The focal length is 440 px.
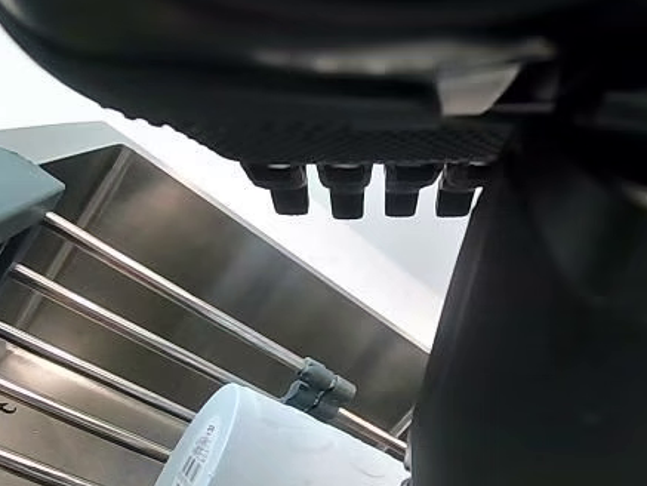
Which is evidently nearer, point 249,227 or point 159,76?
point 159,76

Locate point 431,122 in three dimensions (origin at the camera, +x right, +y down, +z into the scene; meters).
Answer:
(0.013, -0.015, 0.055)

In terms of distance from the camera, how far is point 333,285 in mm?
443

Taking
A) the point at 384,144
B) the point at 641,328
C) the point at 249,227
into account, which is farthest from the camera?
the point at 249,227

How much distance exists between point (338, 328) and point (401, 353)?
0.08m

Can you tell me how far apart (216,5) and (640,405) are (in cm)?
5.7

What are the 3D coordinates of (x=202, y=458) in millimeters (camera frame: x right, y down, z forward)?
(-42, 75, 150)

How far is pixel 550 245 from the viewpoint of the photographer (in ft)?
0.15

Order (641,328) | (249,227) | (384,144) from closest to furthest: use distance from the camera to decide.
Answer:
(641,328), (384,144), (249,227)

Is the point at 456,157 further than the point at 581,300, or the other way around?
the point at 456,157

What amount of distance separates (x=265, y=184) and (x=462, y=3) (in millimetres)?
98

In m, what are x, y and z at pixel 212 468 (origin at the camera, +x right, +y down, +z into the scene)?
(-0.036, 0.073, 0.138)

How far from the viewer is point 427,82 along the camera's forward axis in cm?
5.0

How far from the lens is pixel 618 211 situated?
0.132 feet

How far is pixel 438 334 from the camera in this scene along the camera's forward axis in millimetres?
65

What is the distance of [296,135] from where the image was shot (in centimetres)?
6.5

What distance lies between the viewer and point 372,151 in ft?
0.23

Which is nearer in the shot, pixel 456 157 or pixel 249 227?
pixel 456 157

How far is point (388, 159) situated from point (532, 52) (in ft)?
0.11

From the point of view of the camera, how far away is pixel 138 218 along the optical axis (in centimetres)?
40.1

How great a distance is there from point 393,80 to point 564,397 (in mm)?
39

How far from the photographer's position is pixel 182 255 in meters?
0.41
